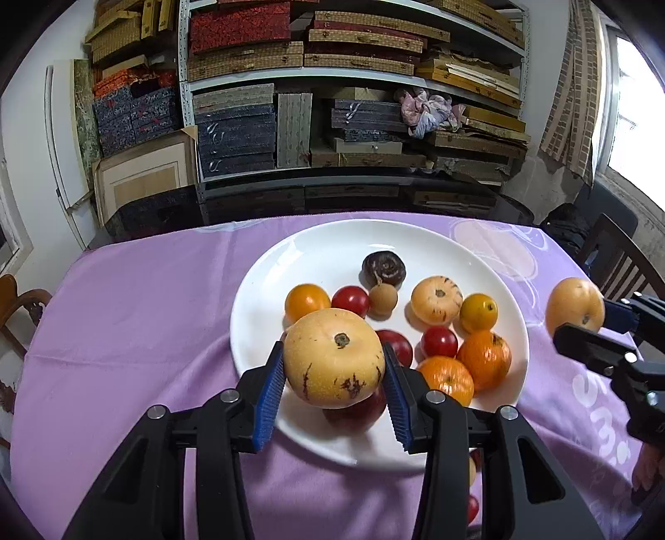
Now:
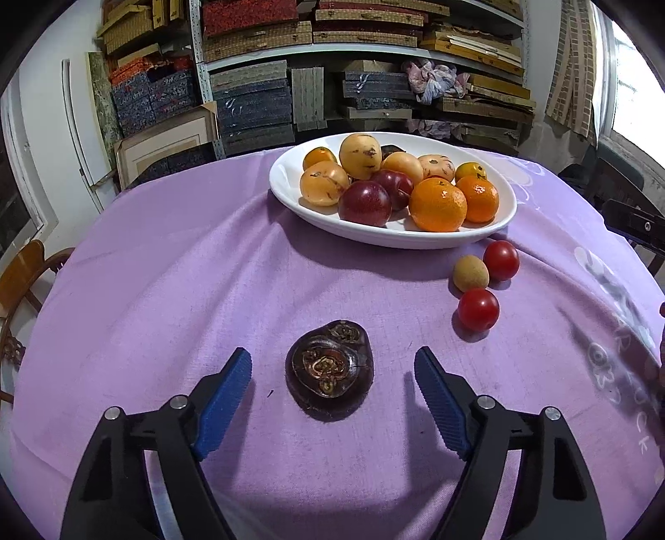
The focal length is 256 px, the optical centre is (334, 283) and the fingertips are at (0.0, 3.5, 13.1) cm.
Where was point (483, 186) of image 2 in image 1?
[495, 350]
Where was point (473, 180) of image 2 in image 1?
[484, 342]
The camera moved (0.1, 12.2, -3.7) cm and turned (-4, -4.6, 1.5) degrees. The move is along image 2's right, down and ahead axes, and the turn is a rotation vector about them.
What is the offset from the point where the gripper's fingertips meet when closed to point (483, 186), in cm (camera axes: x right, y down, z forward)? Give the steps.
Same point in image 1: (495, 350)
Lens distortion: too large to triangulate
Depth ≈ 18.5 cm
Right of the camera ≈ 13.0 cm
Down from the camera ≈ -8.5 cm
From the fingertips = (right, down, depth) − fingertips = (13.0, -8.5, 18.5) − (0.0, 3.5, 13.1) = (13.0, -12.0, 5.4) cm
Is that point where the fingertips would close? no
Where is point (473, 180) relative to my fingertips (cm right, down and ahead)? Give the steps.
Same point in image 1: (484, 342)
Lens distortion: too large to triangulate
Depth ≈ 19.0 cm
Right of the camera ≈ 12.3 cm
Down from the camera ≈ -9.2 cm
From the fingertips = (right, down, depth) − fingertips = (12.3, -9.2, 19.0) − (0.0, 3.5, 13.1) = (12.3, -12.7, 5.9) cm
Is that point where the fingertips would close? no
